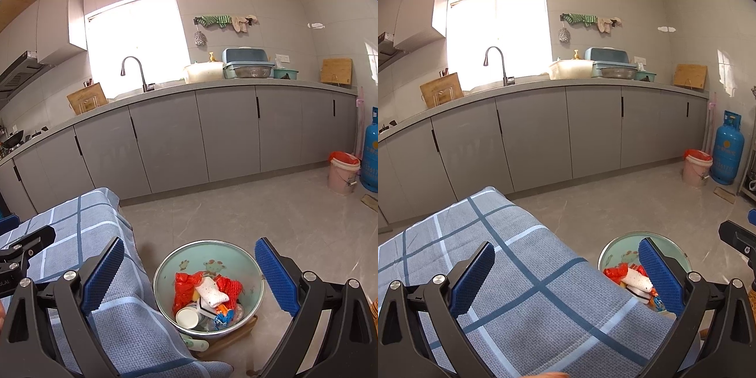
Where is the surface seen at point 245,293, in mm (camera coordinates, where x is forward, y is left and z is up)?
(367, -136, -254)

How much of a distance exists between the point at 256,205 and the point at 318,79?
1.786 m

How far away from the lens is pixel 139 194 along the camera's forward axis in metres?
1.302

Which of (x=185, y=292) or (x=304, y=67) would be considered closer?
(x=185, y=292)

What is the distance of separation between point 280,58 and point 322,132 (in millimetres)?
900

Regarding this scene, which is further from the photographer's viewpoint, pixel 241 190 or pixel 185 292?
pixel 241 190

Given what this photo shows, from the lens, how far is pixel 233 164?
49.20 inches

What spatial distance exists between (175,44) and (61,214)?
5.354ft

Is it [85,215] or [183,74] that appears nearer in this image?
[85,215]

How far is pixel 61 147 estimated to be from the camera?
3.445ft

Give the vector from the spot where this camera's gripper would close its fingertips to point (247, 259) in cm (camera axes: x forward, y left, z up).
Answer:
(21.8, -12.4, -11.2)

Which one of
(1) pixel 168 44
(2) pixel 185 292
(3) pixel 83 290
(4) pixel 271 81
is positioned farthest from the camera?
(1) pixel 168 44

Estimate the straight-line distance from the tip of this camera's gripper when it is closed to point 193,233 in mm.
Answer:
906

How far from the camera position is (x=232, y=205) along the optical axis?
116.0 cm

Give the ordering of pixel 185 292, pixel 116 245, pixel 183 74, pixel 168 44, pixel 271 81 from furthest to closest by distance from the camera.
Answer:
pixel 168 44
pixel 183 74
pixel 271 81
pixel 185 292
pixel 116 245

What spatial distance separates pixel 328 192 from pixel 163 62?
174.7 centimetres

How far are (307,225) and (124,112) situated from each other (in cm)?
129.5

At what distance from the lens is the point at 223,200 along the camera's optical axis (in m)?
1.226

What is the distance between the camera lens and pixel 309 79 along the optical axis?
55.32 inches

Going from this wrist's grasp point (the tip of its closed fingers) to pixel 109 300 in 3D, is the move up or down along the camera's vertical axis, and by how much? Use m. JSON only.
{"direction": "down", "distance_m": 0.113}

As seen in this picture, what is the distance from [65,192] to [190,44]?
169.7 centimetres

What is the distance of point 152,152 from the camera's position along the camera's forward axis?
3.797 feet

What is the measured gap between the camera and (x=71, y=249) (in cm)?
29.5

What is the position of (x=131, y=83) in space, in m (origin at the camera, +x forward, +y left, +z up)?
(1.377, 0.526, 0.969)

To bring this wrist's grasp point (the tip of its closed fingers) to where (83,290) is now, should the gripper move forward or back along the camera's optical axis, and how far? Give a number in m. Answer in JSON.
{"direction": "back", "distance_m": 0.067}

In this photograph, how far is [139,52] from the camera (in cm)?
124.6

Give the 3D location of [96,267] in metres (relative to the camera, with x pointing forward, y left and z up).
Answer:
(0.078, 0.048, -0.041)
